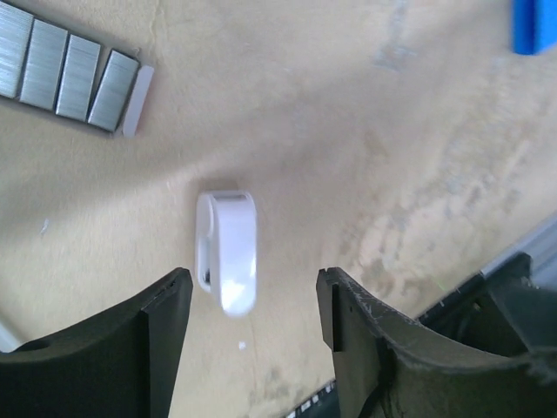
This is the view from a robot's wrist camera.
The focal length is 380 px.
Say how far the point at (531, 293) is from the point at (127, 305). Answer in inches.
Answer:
Straight line: 7.8 inches.
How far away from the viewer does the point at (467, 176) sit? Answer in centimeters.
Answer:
Its depth is about 33.6 centimeters.
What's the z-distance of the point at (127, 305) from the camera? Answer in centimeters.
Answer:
The camera is 10.0 centimeters from the point at (127, 305).
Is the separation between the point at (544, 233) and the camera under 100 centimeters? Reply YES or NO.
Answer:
YES.
